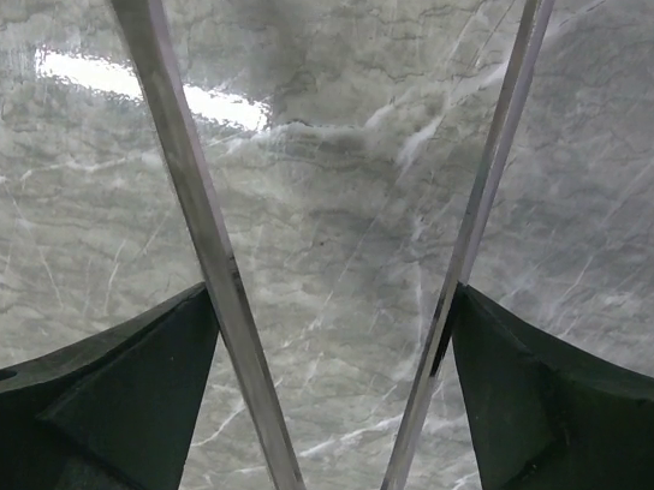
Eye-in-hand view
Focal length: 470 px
Give the depth of the spot at [421, 365] relative to the camera. Report lengths in centimetres. Just the number. Answer: 21.2
i need the depth for the spot at [384, 185]
Report lengths in centimetres. Just the number. Answer: 17.1
From this vantage point, how far off is the spot at [499, 423] (centimetres)? Just the number. Answer: 9.9
Of the spot at [179, 165] and the spot at [319, 49], which sits deeper in the scene? Answer: spot at [179, 165]
How far is the spot at [363, 208] from where the picture was taken (centimetres)? Just the number. Answer: 17.7
dist the spot at [363, 208] to the spot at [179, 165] (centimetres)? Just the number. Answer: 7.3
Let me know the depth of the spot at [488, 317]. Report lengths in centimetres. Just the number. Answer: 10.9
